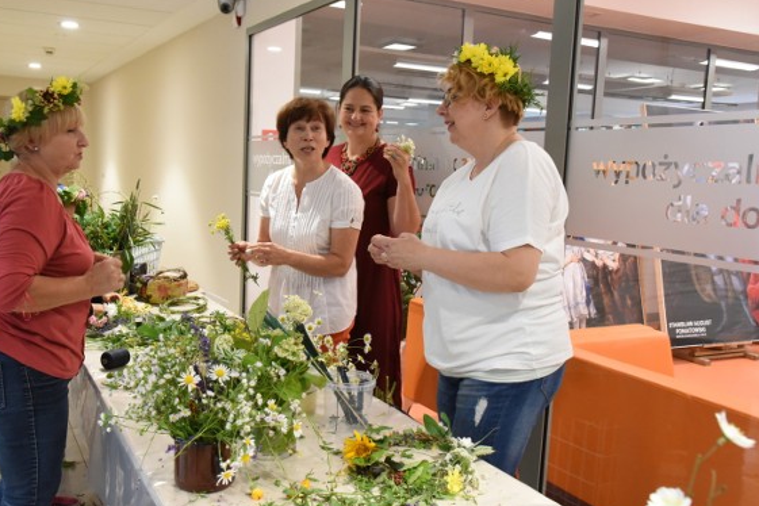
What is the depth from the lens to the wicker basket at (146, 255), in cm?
320.7
